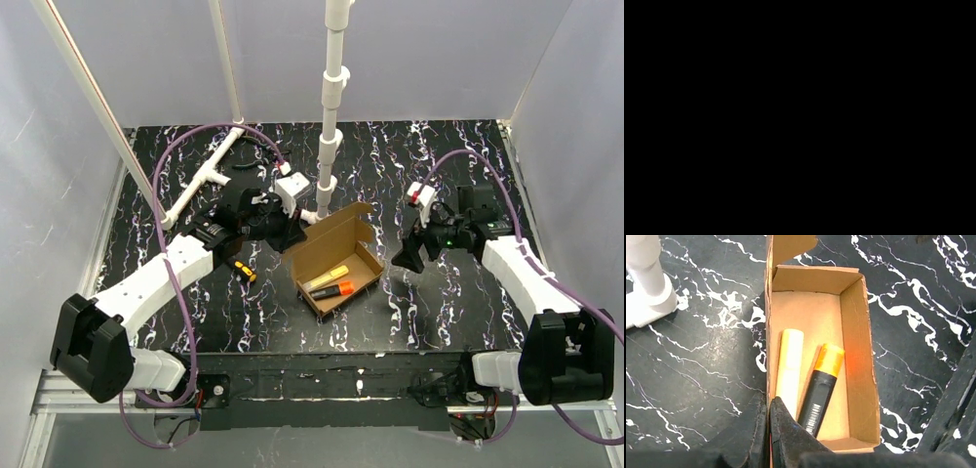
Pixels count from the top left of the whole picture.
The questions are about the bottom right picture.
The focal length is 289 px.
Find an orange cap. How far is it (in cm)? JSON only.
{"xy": [830, 360], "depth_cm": 31.0}
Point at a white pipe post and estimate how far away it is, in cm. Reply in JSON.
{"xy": [631, 243], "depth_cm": 16.6}
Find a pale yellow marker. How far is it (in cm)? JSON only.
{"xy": [789, 370], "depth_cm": 30.1}
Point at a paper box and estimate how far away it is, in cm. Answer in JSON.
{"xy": [815, 323], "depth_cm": 33.3}
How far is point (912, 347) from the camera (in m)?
0.355
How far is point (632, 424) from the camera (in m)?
0.287
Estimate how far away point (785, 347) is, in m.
0.306
